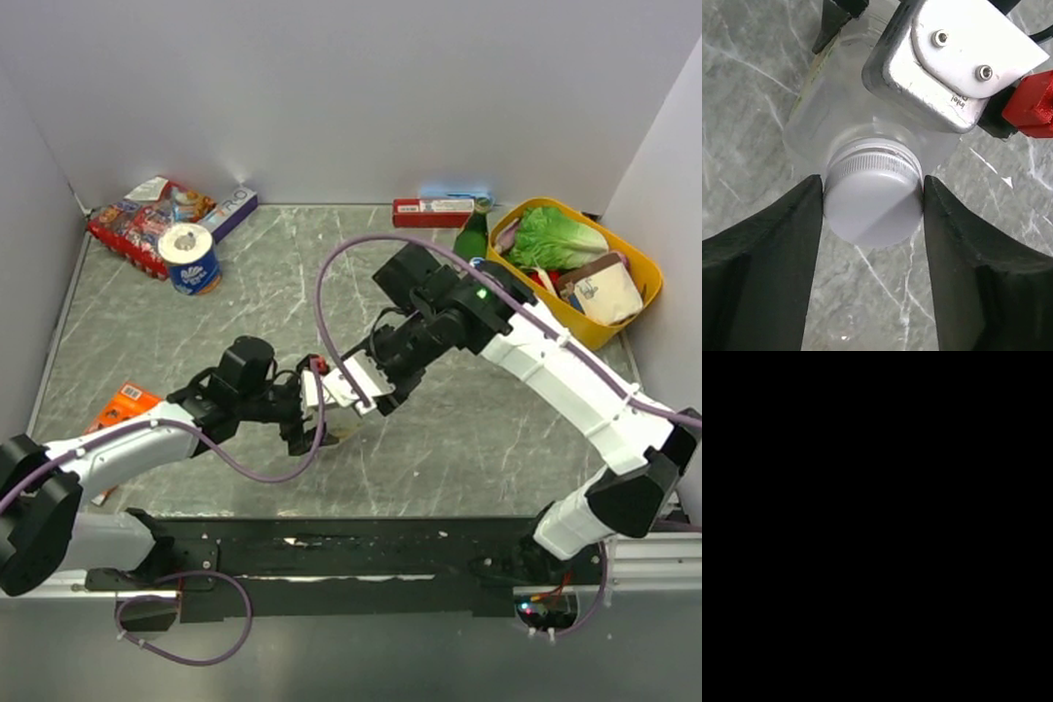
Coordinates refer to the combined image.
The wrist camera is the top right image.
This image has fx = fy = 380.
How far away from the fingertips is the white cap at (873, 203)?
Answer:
0.9 cm
